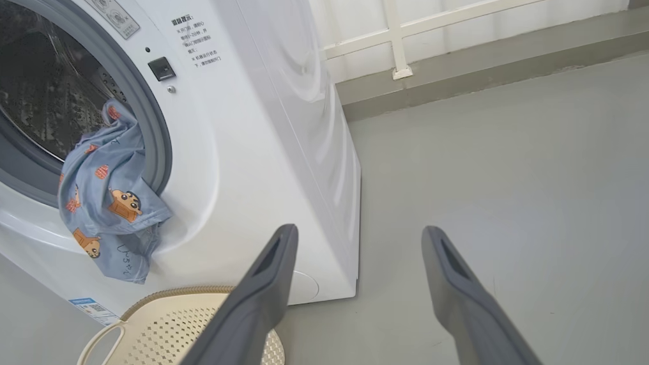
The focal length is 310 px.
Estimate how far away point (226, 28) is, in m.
0.280
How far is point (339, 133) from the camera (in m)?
0.627
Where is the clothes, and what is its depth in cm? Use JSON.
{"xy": [107, 202], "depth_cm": 40.4}
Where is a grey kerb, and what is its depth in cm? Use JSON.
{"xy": [515, 62], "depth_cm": 87.6}
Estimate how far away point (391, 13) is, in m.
0.906
